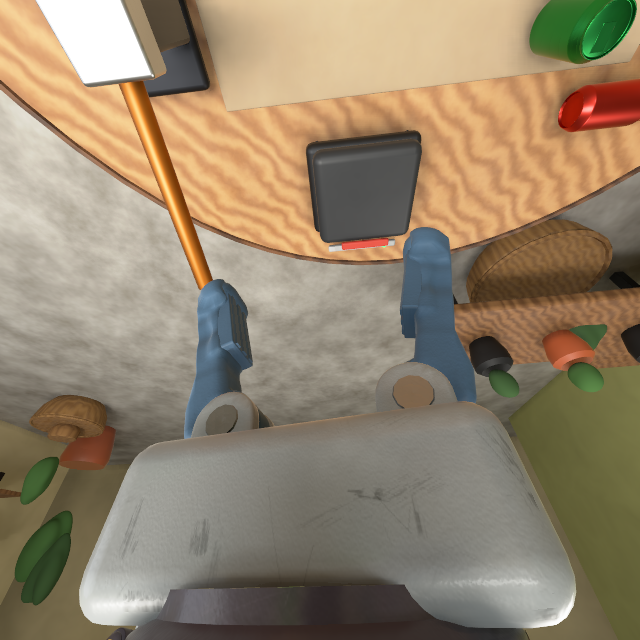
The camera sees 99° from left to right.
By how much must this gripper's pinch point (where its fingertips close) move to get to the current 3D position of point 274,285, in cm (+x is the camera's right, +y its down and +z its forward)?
(-29.2, -20.2, 163.7)

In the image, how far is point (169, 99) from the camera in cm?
41.1

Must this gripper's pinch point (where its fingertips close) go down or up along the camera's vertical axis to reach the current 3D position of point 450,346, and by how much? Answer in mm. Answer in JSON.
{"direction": "down", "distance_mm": 27}

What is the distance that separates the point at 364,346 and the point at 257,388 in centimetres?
122.8

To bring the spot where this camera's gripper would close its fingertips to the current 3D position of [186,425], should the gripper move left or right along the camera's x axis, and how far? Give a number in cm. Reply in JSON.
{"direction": "left", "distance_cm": 3.7}

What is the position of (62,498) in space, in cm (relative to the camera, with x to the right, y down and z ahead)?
(-415.6, 288.1, 441.2)

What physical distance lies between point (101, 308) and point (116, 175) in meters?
1.772

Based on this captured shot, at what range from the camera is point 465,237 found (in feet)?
2.019

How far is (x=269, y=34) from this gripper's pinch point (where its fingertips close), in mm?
437

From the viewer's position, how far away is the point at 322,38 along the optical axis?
1.205 ft

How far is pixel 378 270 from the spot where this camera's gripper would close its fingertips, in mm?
1646

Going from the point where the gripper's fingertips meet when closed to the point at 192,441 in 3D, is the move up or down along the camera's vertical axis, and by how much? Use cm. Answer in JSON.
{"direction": "down", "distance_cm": 4.5}

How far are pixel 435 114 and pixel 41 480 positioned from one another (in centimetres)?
370.2

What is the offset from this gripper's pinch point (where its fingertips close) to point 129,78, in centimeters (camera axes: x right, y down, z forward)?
(-16.5, -19.0, 11.7)

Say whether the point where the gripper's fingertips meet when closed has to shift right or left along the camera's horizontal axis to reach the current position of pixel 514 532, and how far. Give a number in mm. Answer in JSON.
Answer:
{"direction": "right", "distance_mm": 25}

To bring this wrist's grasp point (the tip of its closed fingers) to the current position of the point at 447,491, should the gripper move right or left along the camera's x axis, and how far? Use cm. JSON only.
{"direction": "right", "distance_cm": 1.9}

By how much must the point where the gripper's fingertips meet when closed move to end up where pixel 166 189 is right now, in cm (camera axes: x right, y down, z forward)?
(-16.6, -12.2, 17.6)

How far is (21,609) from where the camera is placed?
3.592 metres

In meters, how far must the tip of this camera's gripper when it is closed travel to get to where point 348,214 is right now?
0.399

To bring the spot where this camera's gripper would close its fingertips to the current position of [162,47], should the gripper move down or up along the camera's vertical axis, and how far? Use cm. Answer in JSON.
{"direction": "up", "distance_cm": 25.7}
